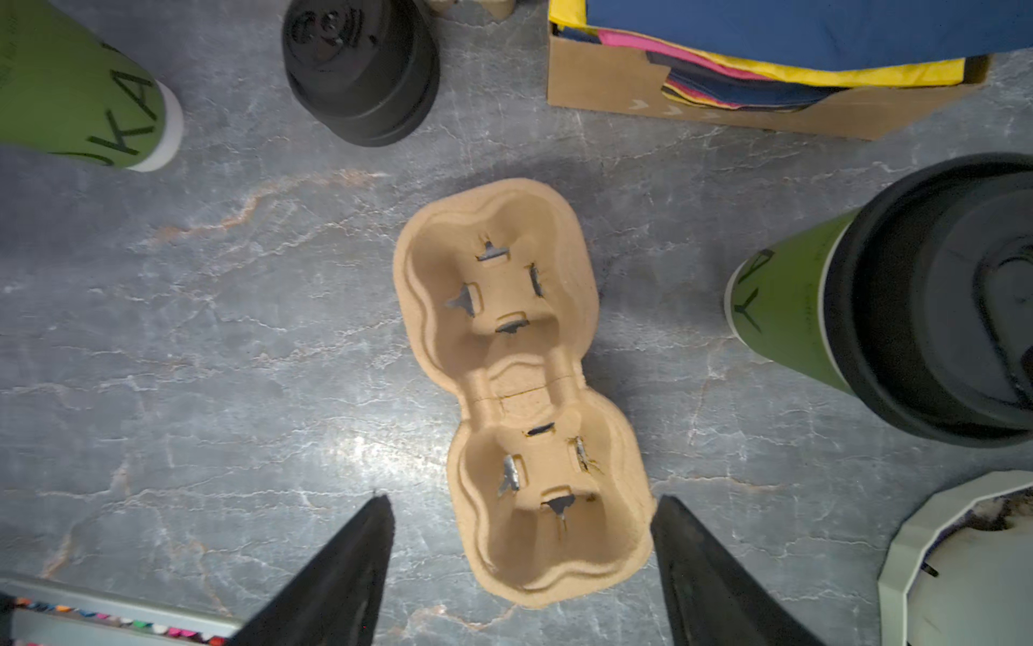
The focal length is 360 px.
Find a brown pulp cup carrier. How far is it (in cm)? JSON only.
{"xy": [554, 503], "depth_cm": 23.3}
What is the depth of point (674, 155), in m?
0.232
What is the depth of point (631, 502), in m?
0.195
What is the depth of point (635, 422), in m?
0.236
